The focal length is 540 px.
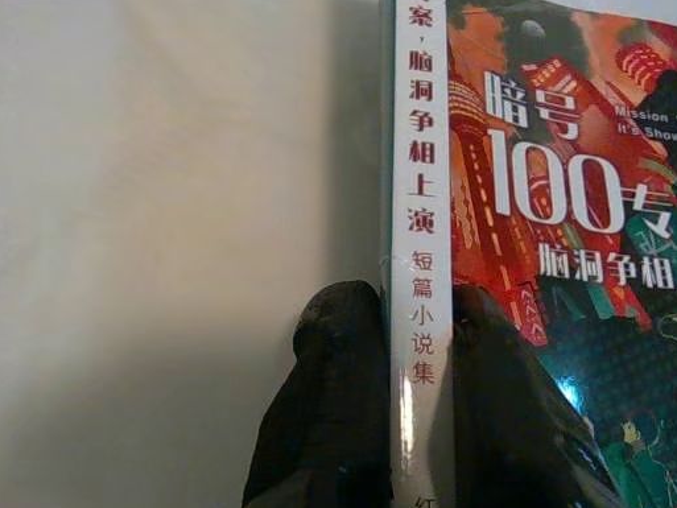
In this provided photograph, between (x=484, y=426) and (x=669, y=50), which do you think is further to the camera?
(x=669, y=50)

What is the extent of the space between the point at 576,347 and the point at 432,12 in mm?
73

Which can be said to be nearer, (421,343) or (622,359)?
(421,343)

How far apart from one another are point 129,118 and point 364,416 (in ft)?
0.33

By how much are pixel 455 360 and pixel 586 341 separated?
4.8cm

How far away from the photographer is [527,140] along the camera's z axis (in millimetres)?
127

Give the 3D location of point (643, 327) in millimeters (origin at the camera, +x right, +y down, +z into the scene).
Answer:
(67, 16, 114)

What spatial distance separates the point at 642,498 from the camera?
100 mm

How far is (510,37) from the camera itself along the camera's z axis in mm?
137

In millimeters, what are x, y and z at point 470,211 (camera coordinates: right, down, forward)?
(28, -9, 113)

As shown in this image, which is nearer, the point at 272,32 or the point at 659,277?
the point at 659,277

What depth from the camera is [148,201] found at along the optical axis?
0.401 feet

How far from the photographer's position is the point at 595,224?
122mm

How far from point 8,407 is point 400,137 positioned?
0.281 feet

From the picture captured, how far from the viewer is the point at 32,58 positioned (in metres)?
0.13

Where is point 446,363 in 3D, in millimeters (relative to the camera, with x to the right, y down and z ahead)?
(16, 16, 77)

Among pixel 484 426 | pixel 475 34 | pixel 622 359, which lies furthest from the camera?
pixel 475 34

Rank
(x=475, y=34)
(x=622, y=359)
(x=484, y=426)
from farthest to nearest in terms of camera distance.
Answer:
(x=475, y=34), (x=622, y=359), (x=484, y=426)

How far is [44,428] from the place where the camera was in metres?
0.10

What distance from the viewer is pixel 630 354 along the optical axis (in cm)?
11.0

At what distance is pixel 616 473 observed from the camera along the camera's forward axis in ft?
0.33

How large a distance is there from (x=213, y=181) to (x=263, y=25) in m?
0.05

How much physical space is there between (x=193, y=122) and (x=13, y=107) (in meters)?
0.04
